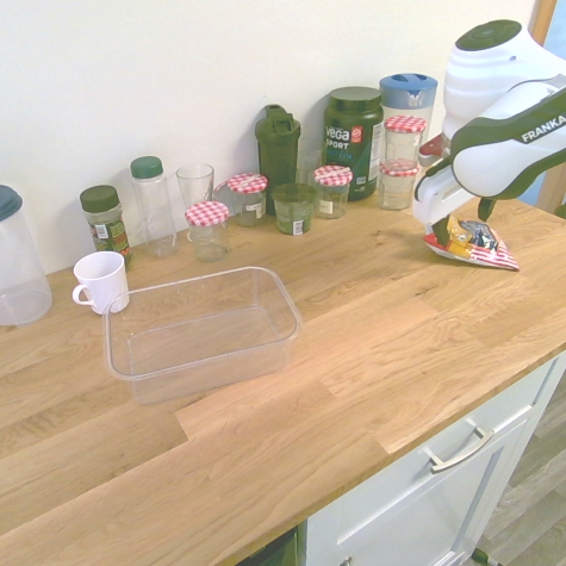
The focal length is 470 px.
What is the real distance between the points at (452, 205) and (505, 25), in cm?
24.3
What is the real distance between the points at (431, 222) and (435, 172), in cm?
8.1
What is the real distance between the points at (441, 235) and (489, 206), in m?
0.09
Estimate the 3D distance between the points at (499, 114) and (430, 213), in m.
0.20
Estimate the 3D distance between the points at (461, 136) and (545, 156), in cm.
9.1
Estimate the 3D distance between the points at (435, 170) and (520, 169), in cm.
17.8
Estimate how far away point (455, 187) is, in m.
0.68
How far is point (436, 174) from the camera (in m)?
0.66
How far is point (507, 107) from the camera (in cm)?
50.1
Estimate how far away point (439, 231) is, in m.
0.77
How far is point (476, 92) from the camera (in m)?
0.56
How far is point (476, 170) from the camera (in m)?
0.51
